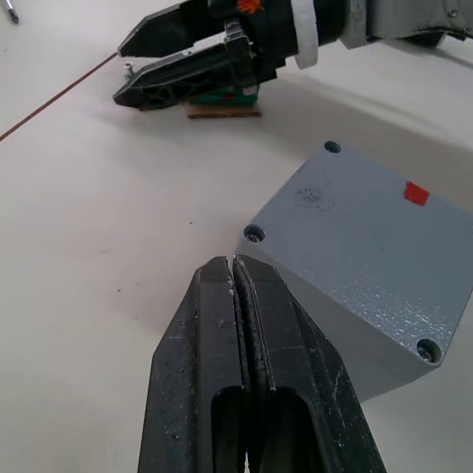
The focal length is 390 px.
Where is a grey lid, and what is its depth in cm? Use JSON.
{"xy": [369, 214], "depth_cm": 15.2}
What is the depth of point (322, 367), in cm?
6.3
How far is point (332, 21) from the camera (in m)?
0.219
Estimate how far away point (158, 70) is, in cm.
22.7
